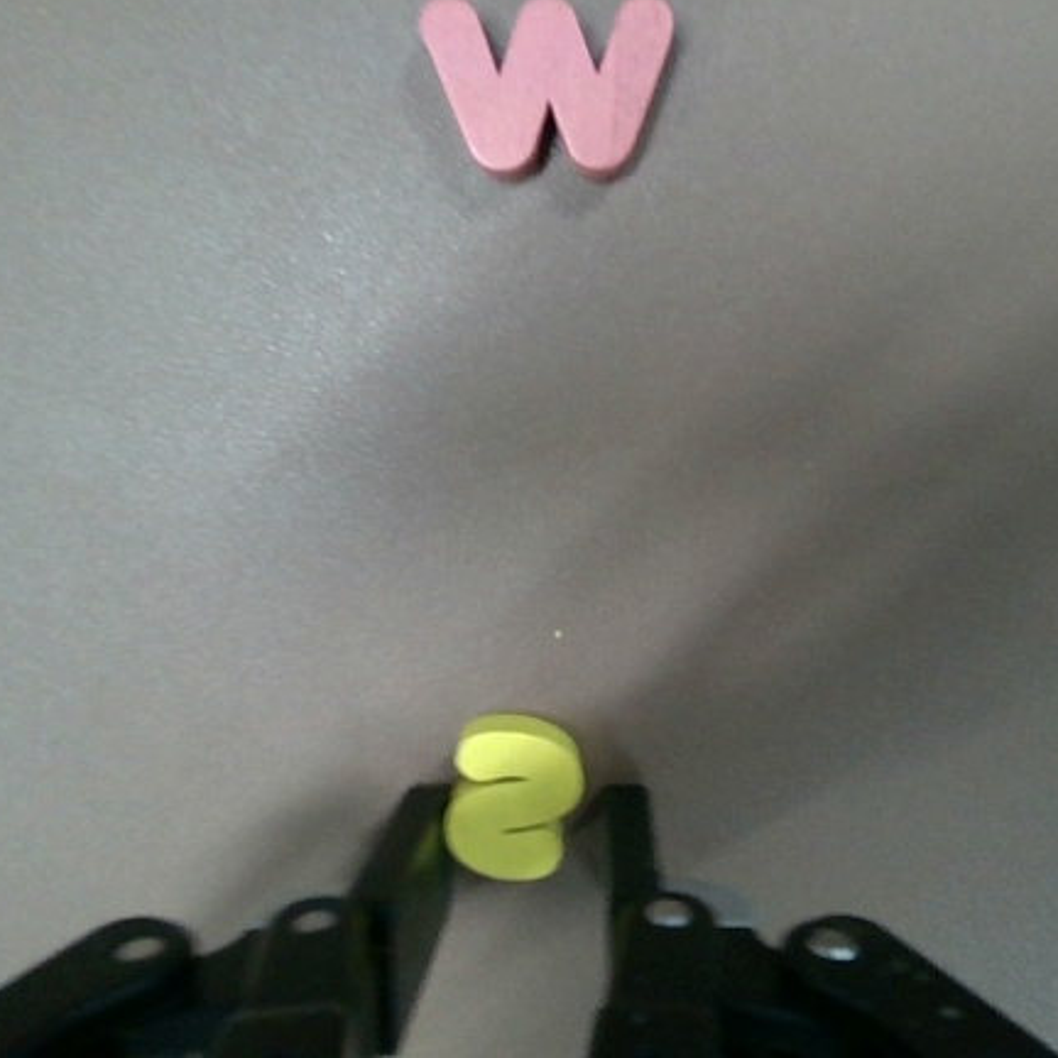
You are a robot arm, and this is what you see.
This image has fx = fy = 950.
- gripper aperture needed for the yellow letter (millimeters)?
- approximately 19 millimeters
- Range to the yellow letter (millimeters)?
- approximately 146 millimeters
